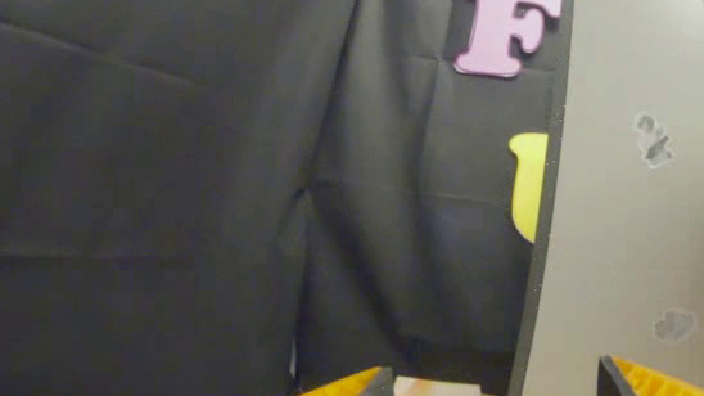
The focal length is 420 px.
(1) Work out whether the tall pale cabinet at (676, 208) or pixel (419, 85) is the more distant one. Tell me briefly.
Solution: Farther: pixel (419, 85)
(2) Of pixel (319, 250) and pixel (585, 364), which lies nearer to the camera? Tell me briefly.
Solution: Pixel (585, 364) is the nearer one.
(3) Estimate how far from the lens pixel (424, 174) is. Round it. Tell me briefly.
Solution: Approximately 105 centimeters.
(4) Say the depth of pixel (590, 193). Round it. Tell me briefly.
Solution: Maybe 42 centimeters.
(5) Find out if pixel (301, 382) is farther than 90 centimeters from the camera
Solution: yes
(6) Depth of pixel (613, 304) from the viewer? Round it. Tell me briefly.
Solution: Approximately 40 centimeters.
